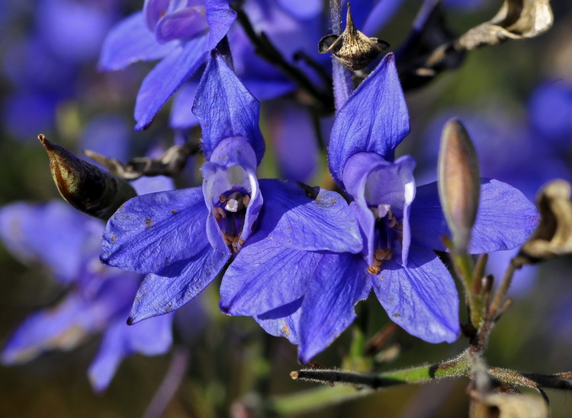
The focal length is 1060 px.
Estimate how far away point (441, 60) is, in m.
0.129
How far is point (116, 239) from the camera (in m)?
0.104
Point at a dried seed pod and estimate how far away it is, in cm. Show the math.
Position in the image: (458, 183)
Edge pixels: (455, 119), (463, 252)
Apparent size = √((463 - 455)² + (252 - 119)²) = 133 px
Physical size ≈ 1.2 cm
Depth = focal length × physical size / apparent size = 1060 × 1.2 / 133 = 9.6 cm
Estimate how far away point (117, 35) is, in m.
0.130
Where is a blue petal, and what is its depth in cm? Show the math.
Position in the image: (369, 119)
Edge pixels: (334, 178), (393, 59)
Apparent size = √((393 - 334)² + (178 - 59)²) = 133 px
Physical size ≈ 1.3 cm
Depth = focal length × physical size / apparent size = 1060 × 1.3 / 133 = 10.4 cm
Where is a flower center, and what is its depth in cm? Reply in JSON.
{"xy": [385, 236], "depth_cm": 10.7}
